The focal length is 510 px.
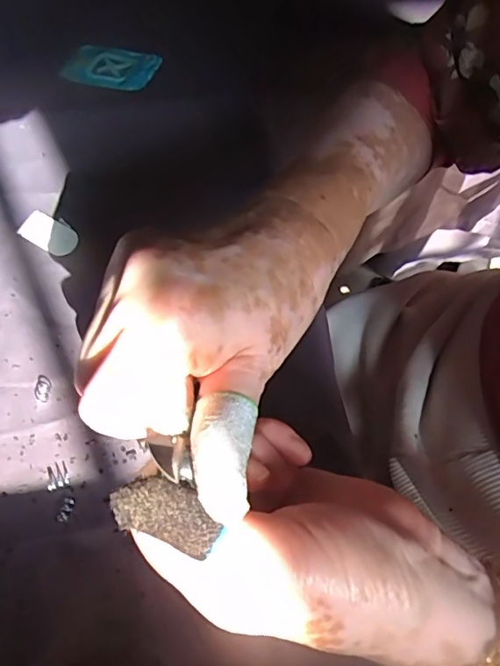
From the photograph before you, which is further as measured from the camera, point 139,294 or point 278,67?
point 278,67

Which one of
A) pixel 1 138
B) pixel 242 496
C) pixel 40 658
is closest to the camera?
pixel 242 496

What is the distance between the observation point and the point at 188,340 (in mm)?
163

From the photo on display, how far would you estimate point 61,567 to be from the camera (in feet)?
0.859

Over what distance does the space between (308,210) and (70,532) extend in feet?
0.674

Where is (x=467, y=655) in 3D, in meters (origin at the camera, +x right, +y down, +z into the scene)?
(0.072, 0.108, 0.169)

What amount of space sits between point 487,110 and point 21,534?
1.157ft

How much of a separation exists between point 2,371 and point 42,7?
2.026 ft

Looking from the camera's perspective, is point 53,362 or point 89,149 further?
point 89,149

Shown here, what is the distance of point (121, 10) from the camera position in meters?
0.706

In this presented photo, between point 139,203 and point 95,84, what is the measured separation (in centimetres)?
11.7

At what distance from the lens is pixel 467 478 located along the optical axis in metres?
0.313

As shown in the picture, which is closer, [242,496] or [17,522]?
[242,496]

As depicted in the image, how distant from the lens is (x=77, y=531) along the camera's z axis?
27.0cm

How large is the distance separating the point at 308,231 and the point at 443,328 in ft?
0.714

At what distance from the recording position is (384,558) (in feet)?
0.539

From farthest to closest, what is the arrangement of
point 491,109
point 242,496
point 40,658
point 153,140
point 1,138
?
1. point 153,140
2. point 1,138
3. point 491,109
4. point 40,658
5. point 242,496

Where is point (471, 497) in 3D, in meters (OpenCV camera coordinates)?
(0.135, 0.100, 0.310)

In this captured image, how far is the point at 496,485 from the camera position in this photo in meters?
0.299

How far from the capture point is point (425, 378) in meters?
0.363

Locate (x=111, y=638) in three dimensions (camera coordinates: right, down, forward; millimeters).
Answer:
(-66, 146, 243)

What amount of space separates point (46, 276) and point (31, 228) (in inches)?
1.94

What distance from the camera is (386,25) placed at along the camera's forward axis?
2.624 feet
